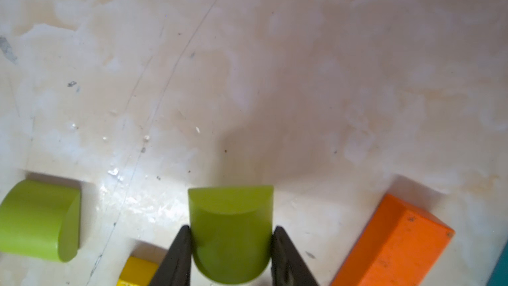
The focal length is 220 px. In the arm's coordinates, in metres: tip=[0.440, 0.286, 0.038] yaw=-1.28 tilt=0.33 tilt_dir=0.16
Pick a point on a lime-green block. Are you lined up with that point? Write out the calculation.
Lime-green block: at (230, 208)
Going straight down, the gripper lands at: (223, 243)
Offset right in the image ~ 0.002 m
Offset up in the image ~ 0.018 m
Image right, in the arm's axes = (cos(yaw), sin(yaw)) = (cos(-1.28), sin(-1.28)) = (0.287, -0.958)
Image up, in the arm's axes = (-sin(yaw), cos(yaw)) = (0.958, 0.287)
Move = offset right * image right + offset up * image up = 0.002 * (0.287, -0.958) + 0.018 * (0.958, 0.287) = (0.018, 0.003) m
Goal = tip + move = (0.440, 0.286) + (0.018, 0.003) = (0.458, 0.289) m
Length of the move = sqrt(0.018**2 + 0.003**2) = 0.018 m
Lined up (within 0.02 m)? 0.018 < 0.02, so yes
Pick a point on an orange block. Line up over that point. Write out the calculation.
Orange block: at (387, 257)
Going straight down, the gripper lands at: (223, 243)
Offset right in the image ~ 0.083 m
Offset up in the image ~ -0.018 m
Image right, in the arm's axes = (cos(yaw), sin(yaw)) = (cos(-1.28), sin(-1.28)) = (0.287, -0.958)
Image up, in the arm's axes = (-sin(yaw), cos(yaw)) = (0.958, 0.287)
Move = offset right * image right + offset up * image up = 0.083 * (0.287, -0.958) + (-0.018) * (0.958, 0.287) = (0.007, -0.085) m
Goal = tip + move = (0.440, 0.286) + (0.007, -0.085) = (0.447, 0.201) m
Length of the move = sqrt(0.007**2 + (-0.085)**2) = 0.085 m
Lined up to begin with (within 0.02 m)? 0.085 >= 0.02, so no
